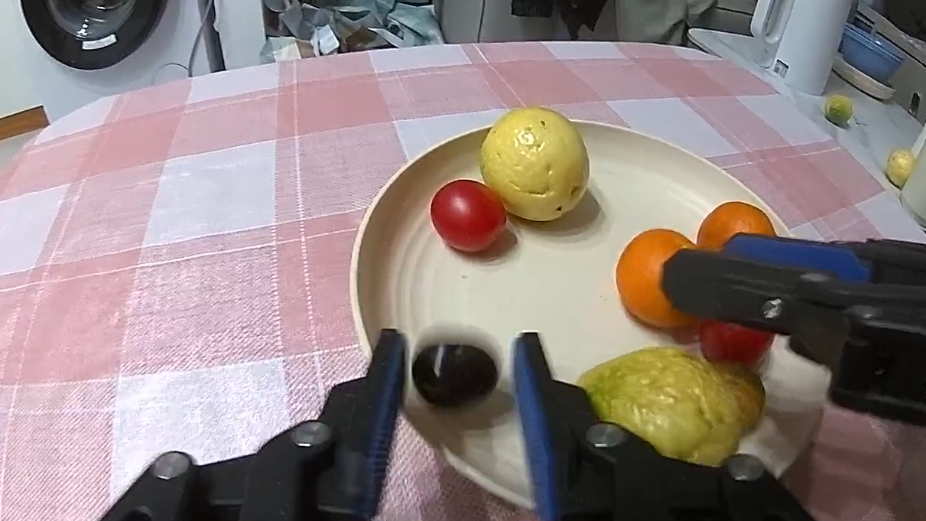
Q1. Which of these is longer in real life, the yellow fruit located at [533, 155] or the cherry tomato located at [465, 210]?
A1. The yellow fruit

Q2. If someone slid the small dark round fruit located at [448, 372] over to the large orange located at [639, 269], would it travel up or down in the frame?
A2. Up

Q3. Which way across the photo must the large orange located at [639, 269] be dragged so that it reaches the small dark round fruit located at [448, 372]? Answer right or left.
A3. Left

